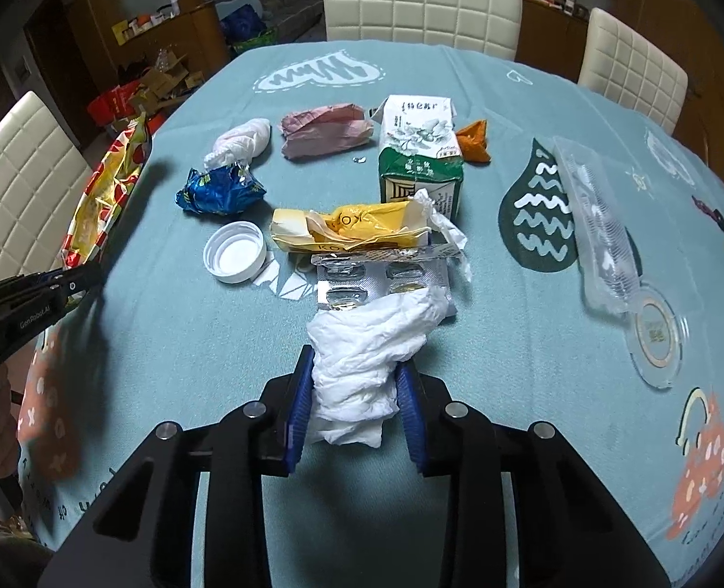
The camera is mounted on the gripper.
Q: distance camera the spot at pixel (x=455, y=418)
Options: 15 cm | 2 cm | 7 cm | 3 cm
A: 7 cm
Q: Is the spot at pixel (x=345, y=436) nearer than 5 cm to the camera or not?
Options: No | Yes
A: No
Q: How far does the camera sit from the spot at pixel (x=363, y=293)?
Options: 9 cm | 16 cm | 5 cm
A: 16 cm
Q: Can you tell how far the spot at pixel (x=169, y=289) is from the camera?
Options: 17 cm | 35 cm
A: 17 cm
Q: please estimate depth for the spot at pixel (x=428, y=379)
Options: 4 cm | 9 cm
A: 9 cm
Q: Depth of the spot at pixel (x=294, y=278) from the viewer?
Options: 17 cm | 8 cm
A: 17 cm
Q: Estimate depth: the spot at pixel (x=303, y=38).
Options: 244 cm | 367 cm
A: 244 cm
